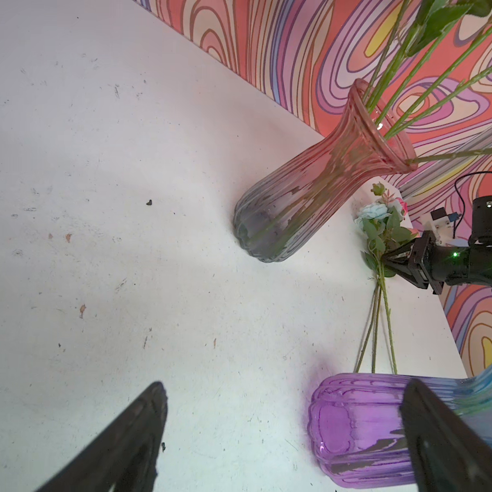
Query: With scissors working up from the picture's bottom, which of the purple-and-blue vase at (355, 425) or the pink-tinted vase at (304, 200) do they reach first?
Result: the purple-and-blue vase
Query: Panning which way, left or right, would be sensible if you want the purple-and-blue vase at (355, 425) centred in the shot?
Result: right
